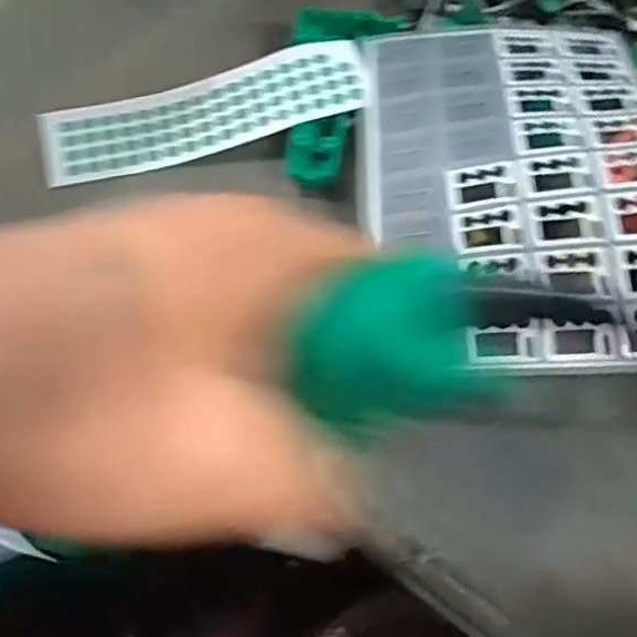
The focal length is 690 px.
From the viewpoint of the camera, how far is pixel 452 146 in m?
0.422

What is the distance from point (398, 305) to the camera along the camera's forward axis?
13.5cm

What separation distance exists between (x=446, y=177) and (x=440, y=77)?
3.44 inches

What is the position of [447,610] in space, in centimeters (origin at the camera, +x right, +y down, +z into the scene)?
(6.1, 13.8, 32.6)

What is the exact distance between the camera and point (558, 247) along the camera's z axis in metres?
0.375

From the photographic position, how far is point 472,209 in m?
0.398

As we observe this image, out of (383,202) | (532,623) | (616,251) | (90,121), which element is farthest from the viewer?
(90,121)

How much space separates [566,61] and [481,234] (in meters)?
0.148

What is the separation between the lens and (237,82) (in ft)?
1.589

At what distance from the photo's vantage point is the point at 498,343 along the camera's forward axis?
358 mm

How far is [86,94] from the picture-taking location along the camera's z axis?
0.494 meters

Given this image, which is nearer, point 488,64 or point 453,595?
point 453,595

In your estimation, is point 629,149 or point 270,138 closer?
point 629,149

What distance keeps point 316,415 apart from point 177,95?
0.408m

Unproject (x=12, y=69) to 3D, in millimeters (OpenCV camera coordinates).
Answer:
(-216, -176, 483)

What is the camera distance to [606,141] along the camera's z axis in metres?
0.404

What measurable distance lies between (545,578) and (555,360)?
0.107m

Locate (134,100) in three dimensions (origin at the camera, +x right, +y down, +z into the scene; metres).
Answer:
(-0.132, -0.156, 0.489)

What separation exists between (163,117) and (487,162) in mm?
224

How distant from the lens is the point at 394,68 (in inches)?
18.60

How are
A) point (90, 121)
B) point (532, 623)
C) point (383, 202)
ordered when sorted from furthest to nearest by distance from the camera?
point (90, 121) > point (383, 202) > point (532, 623)

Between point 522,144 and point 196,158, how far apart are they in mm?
209

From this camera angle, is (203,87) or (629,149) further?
(203,87)
